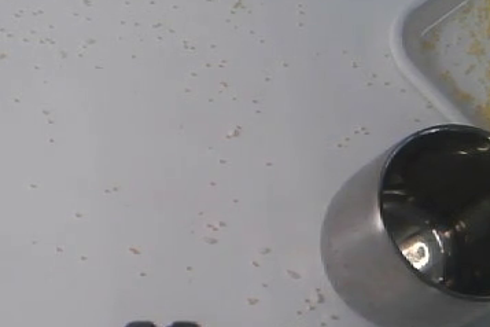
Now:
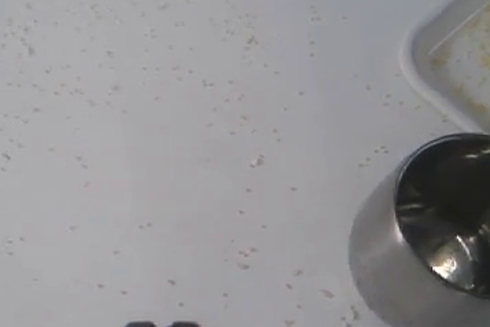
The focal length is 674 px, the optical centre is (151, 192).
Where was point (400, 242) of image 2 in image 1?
[379, 231]
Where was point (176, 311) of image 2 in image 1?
[139, 282]
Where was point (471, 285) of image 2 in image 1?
[440, 277]
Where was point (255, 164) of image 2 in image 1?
[232, 135]
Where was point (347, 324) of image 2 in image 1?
[311, 307]
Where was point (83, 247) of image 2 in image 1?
[44, 208]
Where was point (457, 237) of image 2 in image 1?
[433, 229]
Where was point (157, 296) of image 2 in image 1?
[118, 264]
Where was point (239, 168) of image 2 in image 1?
[214, 137]
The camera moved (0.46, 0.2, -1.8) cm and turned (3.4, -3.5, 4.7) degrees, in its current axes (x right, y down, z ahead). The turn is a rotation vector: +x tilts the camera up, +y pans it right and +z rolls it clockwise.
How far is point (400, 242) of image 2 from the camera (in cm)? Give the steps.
Match in image 1: (379, 231)
Lens distortion: small
Without the rotation = (379, 231) rotated by (-3.4, 3.5, -4.7) degrees = (431, 252)
Shift in x = 431 - 400 = 31 px
Pixels from centre = 431 - 151 = 280 px
Depth = (focal length * move right - pixels from centre * move ahead) / shift = (674 * 0.46 - 280 * (-1.8)) / 31 = (310.04 - (-504)) / 31 = 814.04 / 31 = 26.3 cm
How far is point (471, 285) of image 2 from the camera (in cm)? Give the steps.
Match in image 1: (440, 277)
Lens distortion: small
Without the rotation = (440, 277) rotated by (-3.4, 3.5, -4.7) degrees = (501, 294)
Shift in x = 501 - 471 = 30 px
Pixels from centre = 501 - 151 = 350 px
Depth = (focal length * move right - pixels from centre * move ahead) / shift = (674 * 0.46 - 350 * (-1.8)) / 30 = (310.04 - (-630)) / 30 = 940.04 / 30 = 31.3 cm
